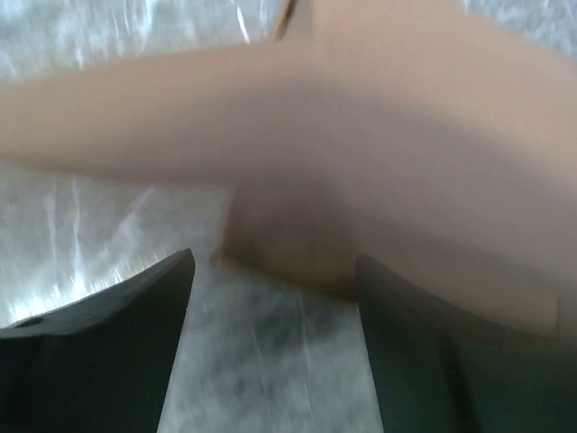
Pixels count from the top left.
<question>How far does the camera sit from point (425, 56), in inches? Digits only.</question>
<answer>10.9</answer>
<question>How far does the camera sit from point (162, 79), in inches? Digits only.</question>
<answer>8.8</answer>
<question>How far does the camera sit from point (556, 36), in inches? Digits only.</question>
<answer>12.9</answer>
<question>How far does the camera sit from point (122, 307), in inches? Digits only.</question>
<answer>3.5</answer>
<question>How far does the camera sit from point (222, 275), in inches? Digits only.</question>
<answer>8.2</answer>
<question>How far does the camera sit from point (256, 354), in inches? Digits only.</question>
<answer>8.0</answer>
